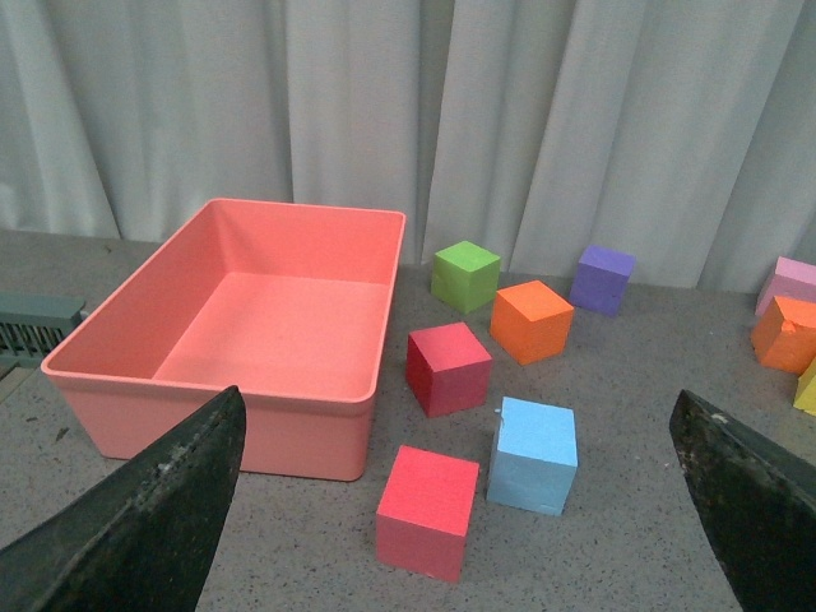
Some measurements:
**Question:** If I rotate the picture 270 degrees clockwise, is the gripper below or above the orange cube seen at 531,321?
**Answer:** below

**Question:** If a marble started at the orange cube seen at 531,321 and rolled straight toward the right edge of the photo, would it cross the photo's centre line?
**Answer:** no

